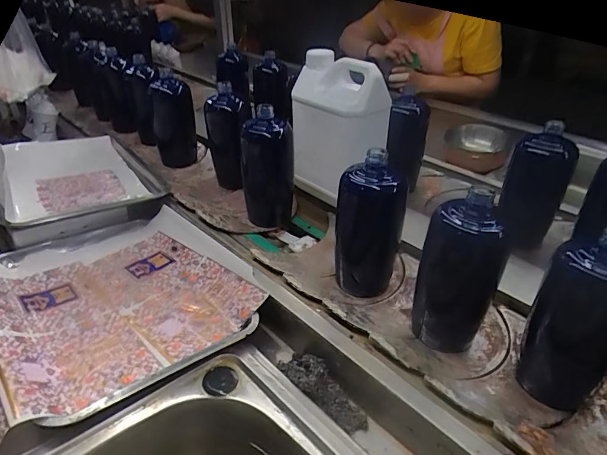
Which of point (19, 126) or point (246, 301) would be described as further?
point (19, 126)

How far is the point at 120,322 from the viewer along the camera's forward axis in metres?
0.540

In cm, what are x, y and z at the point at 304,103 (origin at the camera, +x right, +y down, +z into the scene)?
(0.2, -20.8, 71.0)

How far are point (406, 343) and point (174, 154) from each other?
25.64 inches

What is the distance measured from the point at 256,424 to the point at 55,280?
0.359 m

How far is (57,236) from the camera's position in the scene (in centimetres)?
66.6

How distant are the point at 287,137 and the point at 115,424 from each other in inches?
16.68

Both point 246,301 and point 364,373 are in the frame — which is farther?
point 246,301

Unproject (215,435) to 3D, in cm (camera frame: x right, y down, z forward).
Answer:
(-9.6, 22.7, 46.6)

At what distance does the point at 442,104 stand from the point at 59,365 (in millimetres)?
1547

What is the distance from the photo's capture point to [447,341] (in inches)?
19.71

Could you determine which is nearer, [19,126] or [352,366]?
[352,366]

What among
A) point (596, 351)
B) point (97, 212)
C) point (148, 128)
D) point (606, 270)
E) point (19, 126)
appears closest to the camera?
point (606, 270)

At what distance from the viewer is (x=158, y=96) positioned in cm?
85.1

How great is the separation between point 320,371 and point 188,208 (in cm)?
39.6

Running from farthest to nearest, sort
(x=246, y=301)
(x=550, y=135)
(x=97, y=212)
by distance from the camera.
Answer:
(x=97, y=212) > (x=550, y=135) > (x=246, y=301)

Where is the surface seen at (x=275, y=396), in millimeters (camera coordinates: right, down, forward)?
(-29, 180, 455)

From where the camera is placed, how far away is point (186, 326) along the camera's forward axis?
535mm

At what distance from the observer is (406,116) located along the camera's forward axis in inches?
30.60

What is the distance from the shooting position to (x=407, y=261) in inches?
24.82

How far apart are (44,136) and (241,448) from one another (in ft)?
3.079

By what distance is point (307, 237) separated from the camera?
2.263 ft

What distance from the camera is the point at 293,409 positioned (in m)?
0.445
